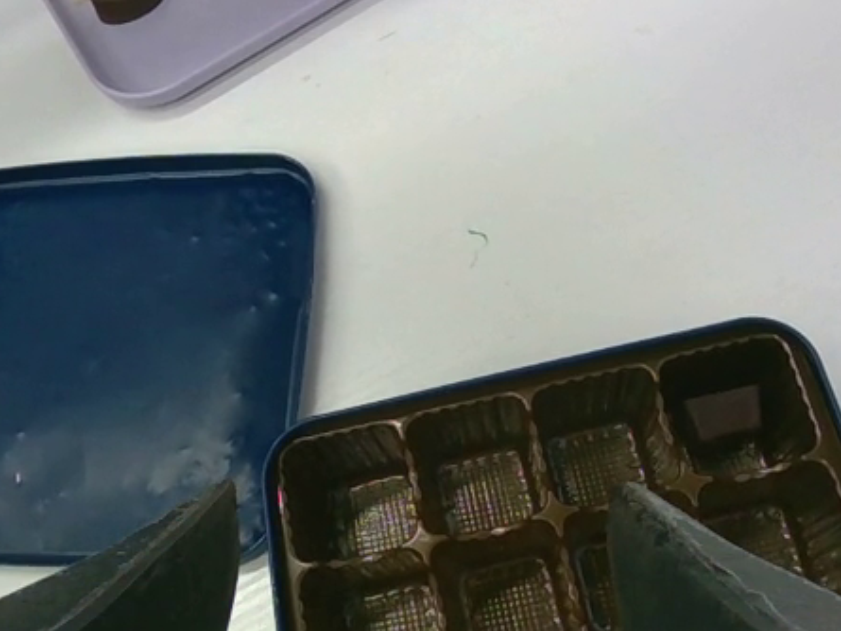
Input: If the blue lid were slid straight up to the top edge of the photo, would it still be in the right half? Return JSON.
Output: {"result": "no"}
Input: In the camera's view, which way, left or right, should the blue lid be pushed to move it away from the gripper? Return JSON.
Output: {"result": "left"}
